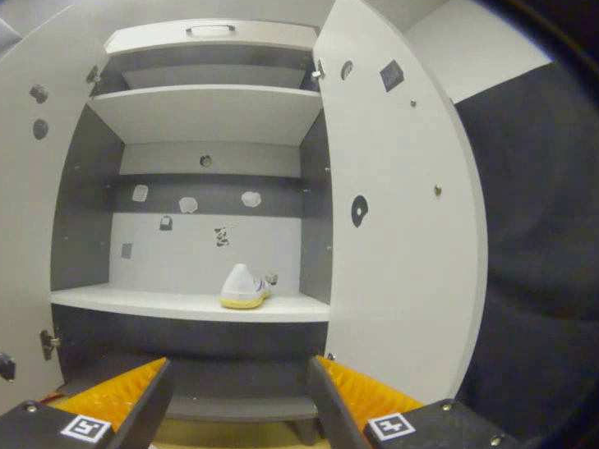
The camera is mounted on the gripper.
Tell which is farther away: the spot at (258, 248) or the spot at (220, 335).
The spot at (258, 248).
is the camera less than 200 millimeters away from the spot at (320, 369)
(Y/N)
Y.
I need the actual distance from the spot at (258, 248) to the spot at (320, 369), not the on-screen one.
555 millimeters.
